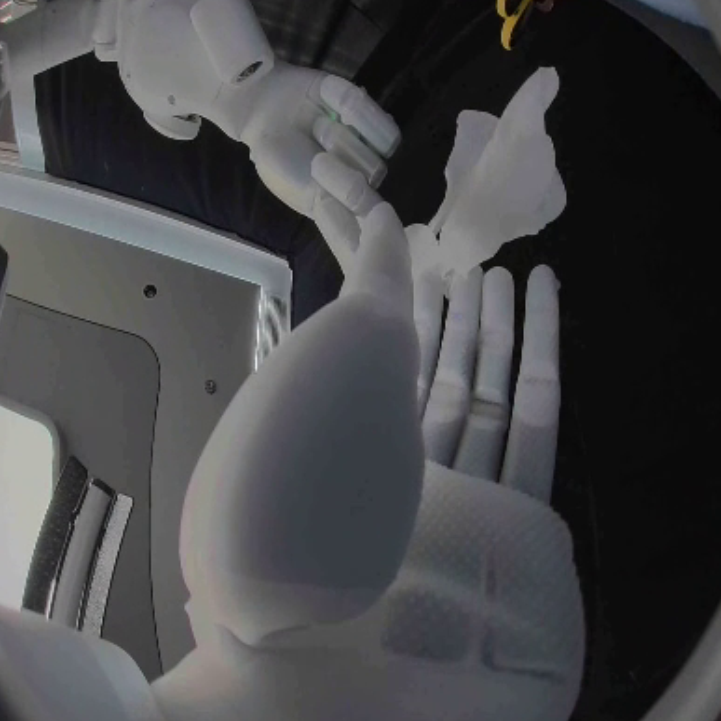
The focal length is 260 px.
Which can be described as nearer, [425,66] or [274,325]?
[425,66]

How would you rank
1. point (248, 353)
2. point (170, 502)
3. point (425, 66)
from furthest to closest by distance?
1. point (248, 353)
2. point (170, 502)
3. point (425, 66)

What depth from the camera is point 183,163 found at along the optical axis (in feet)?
3.45

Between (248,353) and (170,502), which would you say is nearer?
(170,502)

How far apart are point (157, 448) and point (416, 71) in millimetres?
1830

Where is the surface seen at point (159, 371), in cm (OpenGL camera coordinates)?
(-107.3, -7.0, -110.0)

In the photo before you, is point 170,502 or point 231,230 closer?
point 170,502

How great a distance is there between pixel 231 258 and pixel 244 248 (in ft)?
0.36

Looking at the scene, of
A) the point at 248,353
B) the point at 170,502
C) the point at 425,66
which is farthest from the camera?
the point at 248,353

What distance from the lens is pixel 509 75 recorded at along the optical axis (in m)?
0.47

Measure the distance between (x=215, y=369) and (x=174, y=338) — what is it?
280 mm

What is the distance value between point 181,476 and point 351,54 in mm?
1810

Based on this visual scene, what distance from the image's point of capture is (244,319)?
1.44 m

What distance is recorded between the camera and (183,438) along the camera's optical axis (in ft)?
3.65

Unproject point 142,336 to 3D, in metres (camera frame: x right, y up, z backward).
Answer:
(-1.190, 0.080, -1.071)

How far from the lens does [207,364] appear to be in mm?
1270

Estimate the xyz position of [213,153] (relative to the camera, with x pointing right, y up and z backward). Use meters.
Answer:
(-0.811, 0.897, -1.054)

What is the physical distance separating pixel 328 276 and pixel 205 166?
90.6cm

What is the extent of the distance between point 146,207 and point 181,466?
51.61 inches

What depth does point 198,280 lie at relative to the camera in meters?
1.31

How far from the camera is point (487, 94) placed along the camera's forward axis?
53.8 centimetres

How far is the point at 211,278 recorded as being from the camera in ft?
4.46

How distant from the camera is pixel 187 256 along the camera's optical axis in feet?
4.21
